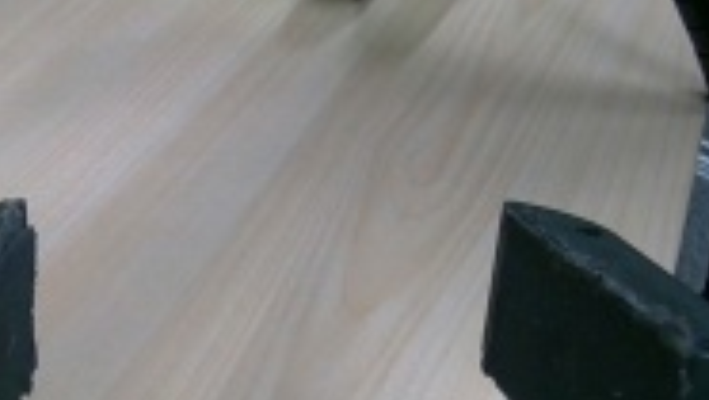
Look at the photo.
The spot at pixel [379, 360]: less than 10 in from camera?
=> yes
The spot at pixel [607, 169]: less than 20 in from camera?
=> yes
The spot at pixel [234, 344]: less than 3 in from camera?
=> no
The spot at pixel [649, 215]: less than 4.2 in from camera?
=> no
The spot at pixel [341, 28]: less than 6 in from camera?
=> no
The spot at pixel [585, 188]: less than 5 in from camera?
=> no
